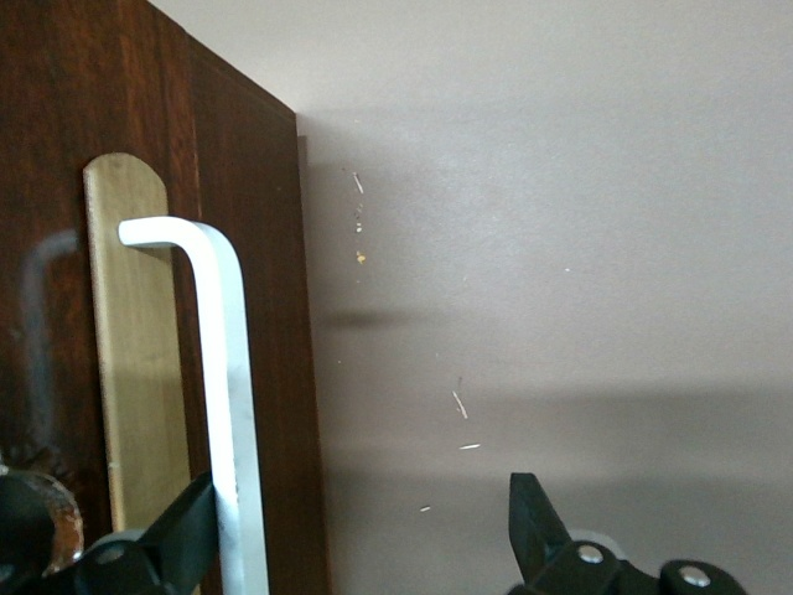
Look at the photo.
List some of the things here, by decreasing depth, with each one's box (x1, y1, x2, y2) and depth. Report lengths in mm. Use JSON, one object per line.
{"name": "dark brown wooden door", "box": [0, 0, 330, 595], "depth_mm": 141}
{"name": "white door handle", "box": [119, 216, 269, 595], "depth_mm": 131}

